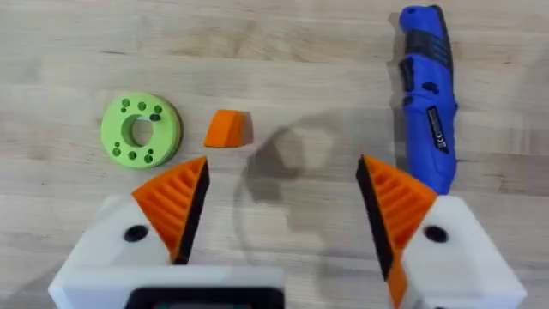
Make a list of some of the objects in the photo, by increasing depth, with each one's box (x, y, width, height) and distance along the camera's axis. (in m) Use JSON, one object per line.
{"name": "orange plastic block", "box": [204, 110, 42, 38], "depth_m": 0.299}
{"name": "blue cordless screwdriver", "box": [399, 5, 58, 189], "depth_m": 0.320}
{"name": "green plastic ring", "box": [100, 93, 81, 76], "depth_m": 0.360}

